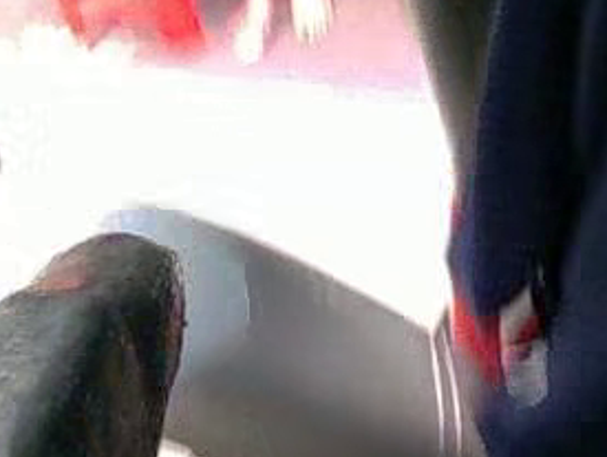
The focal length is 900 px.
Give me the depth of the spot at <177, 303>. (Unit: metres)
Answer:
0.098m
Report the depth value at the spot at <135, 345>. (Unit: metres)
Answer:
0.080m
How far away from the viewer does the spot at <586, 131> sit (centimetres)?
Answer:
8.2cm
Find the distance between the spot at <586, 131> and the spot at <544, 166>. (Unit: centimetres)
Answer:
0.9cm
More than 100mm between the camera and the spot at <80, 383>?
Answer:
nope
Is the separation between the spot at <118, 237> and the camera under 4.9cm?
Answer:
nope
